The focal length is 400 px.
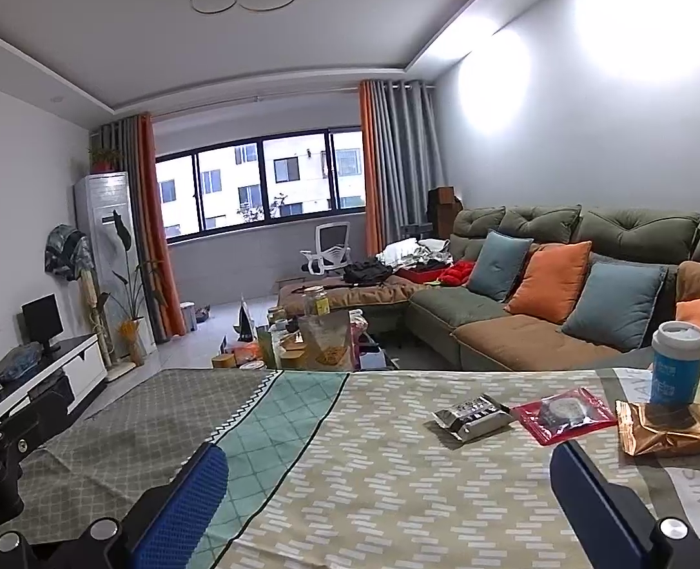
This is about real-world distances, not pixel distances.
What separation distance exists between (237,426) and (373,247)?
3588 mm

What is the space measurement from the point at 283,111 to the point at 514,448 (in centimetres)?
460.7

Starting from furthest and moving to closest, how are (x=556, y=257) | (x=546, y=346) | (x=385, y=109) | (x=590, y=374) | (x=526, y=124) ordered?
(x=385, y=109)
(x=526, y=124)
(x=556, y=257)
(x=546, y=346)
(x=590, y=374)

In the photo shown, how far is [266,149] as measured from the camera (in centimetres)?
459.1

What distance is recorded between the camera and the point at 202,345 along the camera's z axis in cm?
329.0

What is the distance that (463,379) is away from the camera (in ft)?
1.29

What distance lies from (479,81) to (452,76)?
51.7 cm

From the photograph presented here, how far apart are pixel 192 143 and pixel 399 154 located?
246.6cm

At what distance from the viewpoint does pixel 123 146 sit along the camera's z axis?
3302 mm

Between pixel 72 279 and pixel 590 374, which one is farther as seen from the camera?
pixel 72 279

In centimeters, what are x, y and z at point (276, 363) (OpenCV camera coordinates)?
(-23.9, 25.2, 125.0)

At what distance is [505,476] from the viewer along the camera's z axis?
24.3 cm

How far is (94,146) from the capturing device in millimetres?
3262

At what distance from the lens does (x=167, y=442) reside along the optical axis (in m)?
0.33

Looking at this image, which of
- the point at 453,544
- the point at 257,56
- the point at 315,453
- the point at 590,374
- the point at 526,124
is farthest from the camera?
the point at 257,56

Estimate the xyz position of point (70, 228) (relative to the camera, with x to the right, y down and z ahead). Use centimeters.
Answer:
(-235.4, -54.4, 270.1)

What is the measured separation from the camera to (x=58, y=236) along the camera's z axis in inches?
101.19

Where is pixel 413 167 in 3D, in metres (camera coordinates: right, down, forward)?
(0.615, -1.188, 3.824)

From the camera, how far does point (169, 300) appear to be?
11.785 feet

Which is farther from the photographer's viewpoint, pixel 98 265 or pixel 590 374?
pixel 98 265

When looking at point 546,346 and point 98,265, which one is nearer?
point 546,346

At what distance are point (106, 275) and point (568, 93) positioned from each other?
3.73 m

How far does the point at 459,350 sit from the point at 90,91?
11.321 ft
